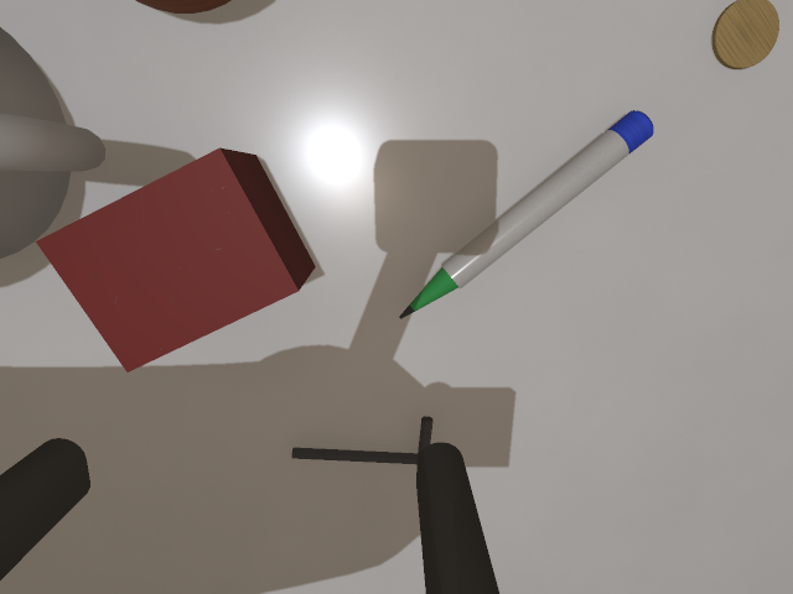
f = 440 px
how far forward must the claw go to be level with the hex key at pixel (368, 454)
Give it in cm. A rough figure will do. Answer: Along the tool axis, the hex key at pixel (368, 454) sits beyond the tool tip by 4 cm.
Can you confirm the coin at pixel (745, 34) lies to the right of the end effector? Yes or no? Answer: yes
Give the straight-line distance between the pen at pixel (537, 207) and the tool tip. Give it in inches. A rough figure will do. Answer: Straight-line range from the fingertips to the pen at pixel (537, 207): 5 in.
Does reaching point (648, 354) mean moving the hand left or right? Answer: To line up with point (648, 354), the gripper must shift right.
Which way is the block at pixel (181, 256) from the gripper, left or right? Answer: The block at pixel (181, 256) lies to the gripper's left.
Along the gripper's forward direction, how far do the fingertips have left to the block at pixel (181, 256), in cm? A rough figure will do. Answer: Along the gripper's pointing direction, the block at pixel (181, 256) lies ahead of the fingertips by 1 cm.
